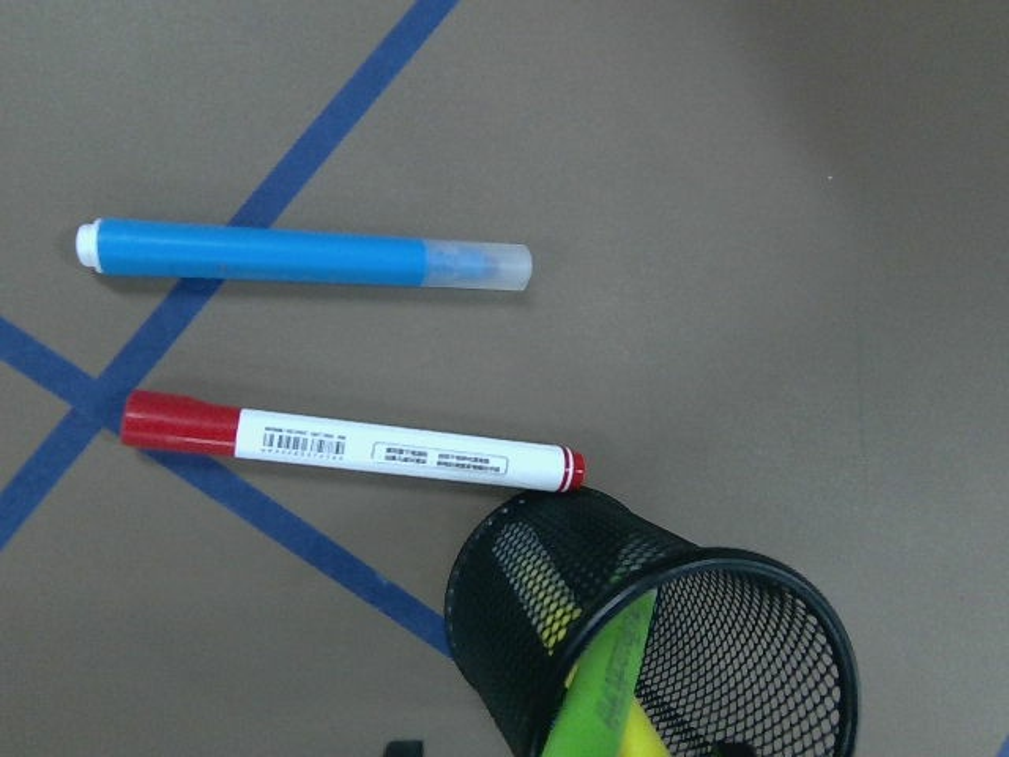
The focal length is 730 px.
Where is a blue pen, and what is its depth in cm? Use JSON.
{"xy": [114, 245], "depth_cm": 20.2}
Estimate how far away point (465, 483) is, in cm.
24.9
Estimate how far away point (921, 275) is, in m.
0.30
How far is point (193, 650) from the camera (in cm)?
22.5
